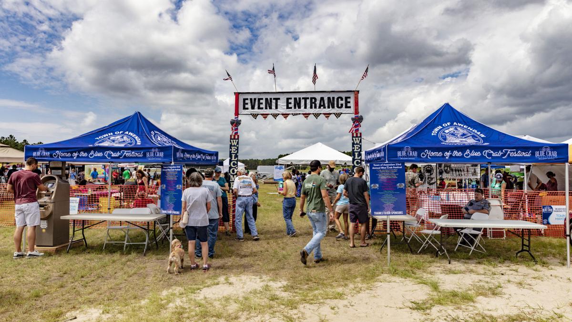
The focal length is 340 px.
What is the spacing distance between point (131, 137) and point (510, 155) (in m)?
7.21

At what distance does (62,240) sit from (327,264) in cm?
507

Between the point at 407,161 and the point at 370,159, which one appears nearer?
the point at 407,161

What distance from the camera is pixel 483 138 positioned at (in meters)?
6.41

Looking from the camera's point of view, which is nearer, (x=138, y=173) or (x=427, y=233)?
(x=427, y=233)

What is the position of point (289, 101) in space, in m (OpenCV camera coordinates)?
(0.10, -1.61, 9.25)

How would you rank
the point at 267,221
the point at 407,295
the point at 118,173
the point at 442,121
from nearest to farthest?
the point at 407,295 → the point at 442,121 → the point at 267,221 → the point at 118,173

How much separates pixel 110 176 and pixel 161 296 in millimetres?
5383

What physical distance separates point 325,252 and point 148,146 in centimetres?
393

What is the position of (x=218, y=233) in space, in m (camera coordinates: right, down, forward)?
(-1.68, 1.79, 8.37)

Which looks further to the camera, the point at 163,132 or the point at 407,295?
the point at 163,132

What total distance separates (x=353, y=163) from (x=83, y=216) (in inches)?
233

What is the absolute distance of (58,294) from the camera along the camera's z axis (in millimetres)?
4270

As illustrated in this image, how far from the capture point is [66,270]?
5234 millimetres

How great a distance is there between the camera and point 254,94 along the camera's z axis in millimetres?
9320

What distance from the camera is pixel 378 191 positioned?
18.6 feet

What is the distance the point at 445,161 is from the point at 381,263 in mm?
2183

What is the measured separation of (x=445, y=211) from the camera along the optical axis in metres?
7.51

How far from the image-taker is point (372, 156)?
24.4 feet

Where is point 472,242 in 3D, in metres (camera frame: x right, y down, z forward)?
(3.91, 1.70, 7.12)

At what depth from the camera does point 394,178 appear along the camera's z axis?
18.6 feet

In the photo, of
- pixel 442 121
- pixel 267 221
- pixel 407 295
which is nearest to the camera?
pixel 407 295

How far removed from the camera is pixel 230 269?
5.35m
